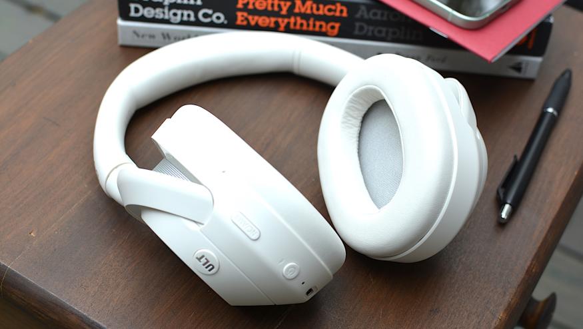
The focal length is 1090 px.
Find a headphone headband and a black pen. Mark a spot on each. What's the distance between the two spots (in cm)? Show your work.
Headphone headband: pixel (201, 70), depth ≈ 62.6 cm
Black pen: pixel (532, 149), depth ≈ 61.1 cm
Offset across the image ≈ 19.2 cm
Depth offset = 62.6 − 61.1 = 1.5 cm
Straight-line distance = √(offset across the image² + depth offset²) = √(19.2² + 1.5²) = 19.3 cm
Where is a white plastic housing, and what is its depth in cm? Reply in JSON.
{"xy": [234, 217], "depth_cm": 48.6}
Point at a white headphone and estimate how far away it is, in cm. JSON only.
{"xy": [261, 213], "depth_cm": 48.5}
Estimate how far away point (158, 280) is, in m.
0.548
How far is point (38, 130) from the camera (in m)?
0.607
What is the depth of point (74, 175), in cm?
58.8
